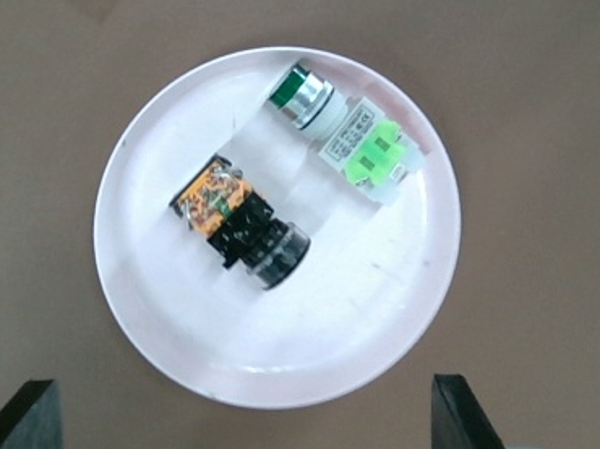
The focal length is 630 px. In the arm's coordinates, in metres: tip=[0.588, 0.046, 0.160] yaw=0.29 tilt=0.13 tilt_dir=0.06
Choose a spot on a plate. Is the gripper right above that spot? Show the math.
Plate: pixel (154, 320)
Spot straight below the gripper: (231, 252)
Gap right in the picture ~ -0.040 m
Gap up in the picture ~ -0.040 m
Picture right, in the arm's axes = (cos(yaw), sin(yaw)) = (cos(0.29), sin(0.29)) = (0.958, 0.286)
Picture up, in the arm's axes = (-sin(yaw), cos(yaw)) = (-0.286, 0.958)
Move = gap right * picture right + gap up * picture up = -0.040 * (0.958, 0.286) + (-0.040) * (-0.286, 0.958) = (-0.027, -0.050) m
New position = tip + move = (0.588, 0.046) + (-0.027, -0.050) = (0.561, -0.004) m
Distance to move = sqrt((-0.027)**2 + (-0.050)**2) = 0.057 m
Lined up (within 0.02 m)? 0.057 >= 0.02, so no
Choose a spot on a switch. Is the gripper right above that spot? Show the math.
Switch: pixel (234, 221)
Spot straight below the gripper: (231, 252)
Gap right in the picture ~ 0.001 m
Gap up in the picture ~ 0.015 m
Picture right, in the arm's axes = (cos(yaw), sin(yaw)) = (cos(0.29), sin(0.29)) = (0.958, 0.286)
Picture up, in the arm's axes = (-sin(yaw), cos(yaw)) = (-0.286, 0.958)
Move = gap right * picture right + gap up * picture up = 0.001 * (0.958, 0.286) + 0.015 * (-0.286, 0.958) = (-0.003, 0.015) m
New position = tip + move = (0.588, 0.046) + (-0.003, 0.015) = (0.585, 0.061) m
Distance to move = sqrt((-0.003)**2 + 0.015**2) = 0.015 m
Lined up (within 0.02 m)? 0.015 < 0.02, so yes
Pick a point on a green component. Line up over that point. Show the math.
Green component: pixel (344, 128)
Spot straight below the gripper: (231, 252)
Gap right in the picture ~ 0.056 m
Gap up in the picture ~ 0.057 m
Picture right, in the arm's axes = (cos(yaw), sin(yaw)) = (cos(0.29), sin(0.29)) = (0.958, 0.286)
Picture up, in the arm's axes = (-sin(yaw), cos(yaw)) = (-0.286, 0.958)
Move = gap right * picture right + gap up * picture up = 0.056 * (0.958, 0.286) + 0.057 * (-0.286, 0.958) = (0.037, 0.071) m
New position = tip + move = (0.588, 0.046) + (0.037, 0.071) = (0.625, 0.117) m
Distance to move = sqrt(0.037**2 + 0.071**2) = 0.080 m
Lined up before moving (within 0.02 m)? 0.080 >= 0.02, so no
